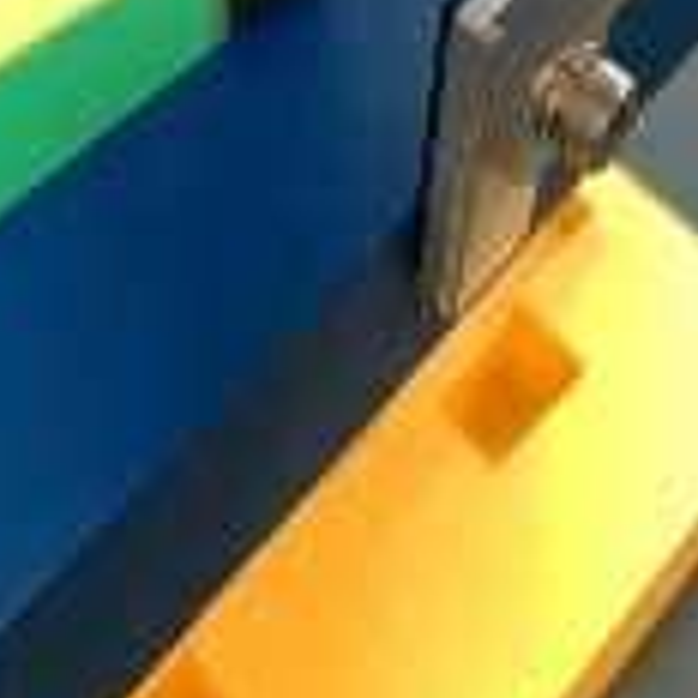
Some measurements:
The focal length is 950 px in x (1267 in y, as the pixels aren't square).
In terms of distance from the camera, does the point at <243, 111> exceed the point at <694, 159>? Return a boolean.
False
Need depth of the point at <526, 658> from the camera. Report lengths in centimeters. Digits only.
19.1
distance from camera to the point at <201, 315> (centimeters)? Digits only.
11.5
Give the depth of the point at <51, 39> relative to the camera. Report lengths in centimeters. Digits only.
23.6
Am I right that the point at <424, 123> is closer to the camera than the point at <478, 358>, or not? Return a boolean.
True
Taking depth into account, what's the distance between the point at <424, 123> and the point at <694, 159> (centimeters)? Digits only.
23.9
